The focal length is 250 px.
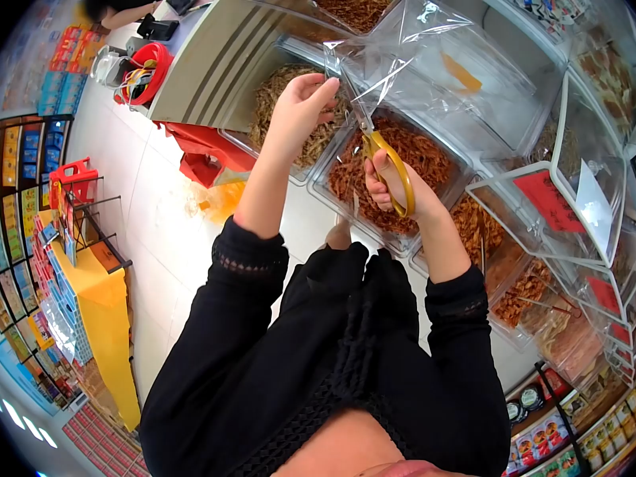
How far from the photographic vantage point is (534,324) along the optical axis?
2.175 ft

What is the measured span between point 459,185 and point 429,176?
0.255 ft

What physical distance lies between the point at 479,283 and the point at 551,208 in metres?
0.21

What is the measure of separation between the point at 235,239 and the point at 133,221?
1.91 meters

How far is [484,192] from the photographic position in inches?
25.46

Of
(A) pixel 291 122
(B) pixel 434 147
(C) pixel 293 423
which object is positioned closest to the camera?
(C) pixel 293 423

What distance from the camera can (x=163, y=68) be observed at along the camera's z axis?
0.31 metres

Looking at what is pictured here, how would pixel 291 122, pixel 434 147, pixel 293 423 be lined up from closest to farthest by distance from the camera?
pixel 293 423 < pixel 291 122 < pixel 434 147

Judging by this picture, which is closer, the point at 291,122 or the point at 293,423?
the point at 293,423

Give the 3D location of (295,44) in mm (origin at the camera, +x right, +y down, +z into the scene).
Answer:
(-66, -508, 494)

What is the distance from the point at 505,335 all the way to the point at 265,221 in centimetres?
76.6

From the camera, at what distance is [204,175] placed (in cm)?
100.7

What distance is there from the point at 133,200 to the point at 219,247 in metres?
1.86

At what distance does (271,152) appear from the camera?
0.25m

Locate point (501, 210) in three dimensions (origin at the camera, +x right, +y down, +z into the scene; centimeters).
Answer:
(59.2, -8.8, 62.8)

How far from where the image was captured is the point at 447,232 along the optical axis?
28.2 cm

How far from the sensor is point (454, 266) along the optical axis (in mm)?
298

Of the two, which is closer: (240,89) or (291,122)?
(291,122)

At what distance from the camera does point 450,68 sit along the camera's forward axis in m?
0.30

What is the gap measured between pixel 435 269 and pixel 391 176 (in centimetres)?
15.3

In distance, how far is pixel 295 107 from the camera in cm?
23.7

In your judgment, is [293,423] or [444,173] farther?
[444,173]

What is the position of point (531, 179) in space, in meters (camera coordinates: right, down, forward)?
(0.339, -0.093, 0.273)
